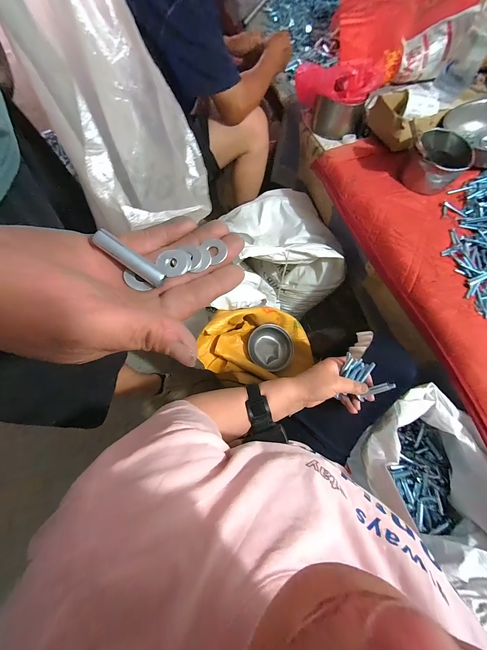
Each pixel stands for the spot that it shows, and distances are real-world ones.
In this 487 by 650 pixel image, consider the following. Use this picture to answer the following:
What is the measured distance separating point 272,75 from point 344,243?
1.795 ft

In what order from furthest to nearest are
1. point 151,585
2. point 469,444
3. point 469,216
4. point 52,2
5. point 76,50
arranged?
point 469,216
point 469,444
point 76,50
point 52,2
point 151,585

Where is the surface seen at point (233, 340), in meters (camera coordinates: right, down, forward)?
(-0.027, 0.045, 0.736)

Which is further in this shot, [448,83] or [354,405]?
[448,83]

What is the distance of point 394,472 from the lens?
580 mm

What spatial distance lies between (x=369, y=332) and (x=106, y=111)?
53.9cm

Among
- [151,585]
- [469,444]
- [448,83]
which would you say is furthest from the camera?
[448,83]

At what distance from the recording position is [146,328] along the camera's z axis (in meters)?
0.129

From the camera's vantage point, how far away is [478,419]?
45.5 cm

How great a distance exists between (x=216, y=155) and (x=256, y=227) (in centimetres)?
25.7

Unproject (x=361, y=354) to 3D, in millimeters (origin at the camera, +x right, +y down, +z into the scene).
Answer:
(209, 53, 455)

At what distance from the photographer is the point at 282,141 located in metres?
0.915

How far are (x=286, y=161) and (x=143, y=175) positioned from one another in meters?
0.739

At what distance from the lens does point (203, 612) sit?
0.145 metres

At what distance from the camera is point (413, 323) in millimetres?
553

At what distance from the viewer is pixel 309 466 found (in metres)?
0.277

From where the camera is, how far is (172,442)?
220mm

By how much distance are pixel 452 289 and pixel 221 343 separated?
53.8cm

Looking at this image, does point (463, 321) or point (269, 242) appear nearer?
point (463, 321)

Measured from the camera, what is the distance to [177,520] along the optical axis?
0.173 metres

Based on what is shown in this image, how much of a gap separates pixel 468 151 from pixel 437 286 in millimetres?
358

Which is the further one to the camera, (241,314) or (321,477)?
(241,314)

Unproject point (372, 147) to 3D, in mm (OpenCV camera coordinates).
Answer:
(343, -472, 684)
